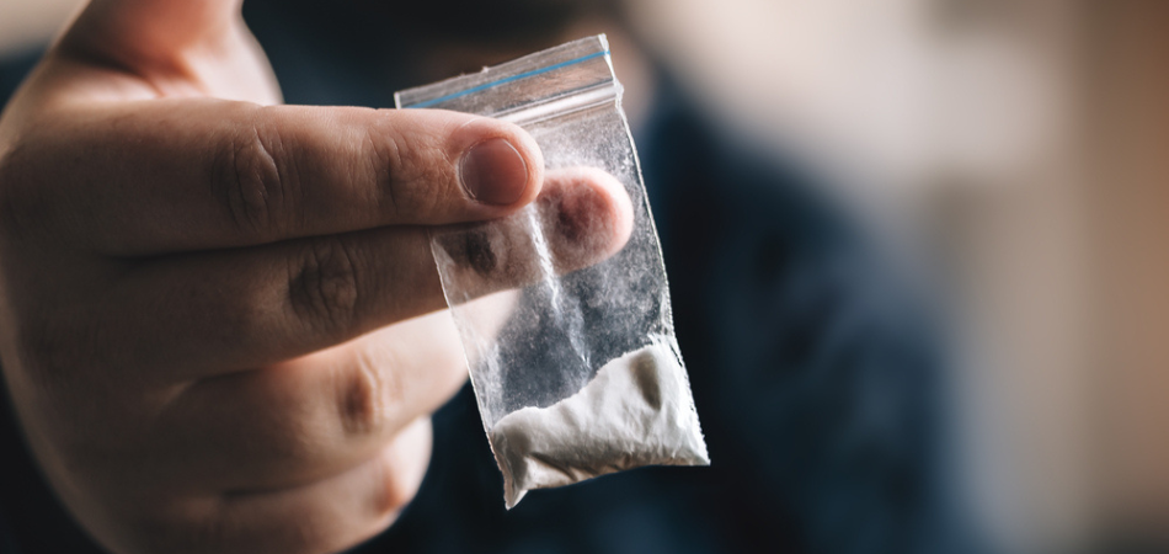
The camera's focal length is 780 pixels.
- What's the camera's distance to the point at x=166, y=435 in inches? Tell me briefly.
- Close to 6.0 inches.
- What is the Euclidean distance between the blue seal strip at x=505, y=80 and the clear plastic bag at x=569, y=323 in inches? Answer in a sentence.
- The distance is about 1.7 inches.
- From where the camera is, is the point at x=556, y=331 the more distant one compared to the point at x=121, y=430?
- nope
- How far does the point at x=121, y=430 sit from the point at x=556, y=331 in inches? Tell me briefly.
- roughly 3.6 inches
- I'd like to know the distance between the point at x=166, y=435 and the point at x=395, y=302. (in inches) Tell me briefly.
- Somewhere around 2.4 inches.
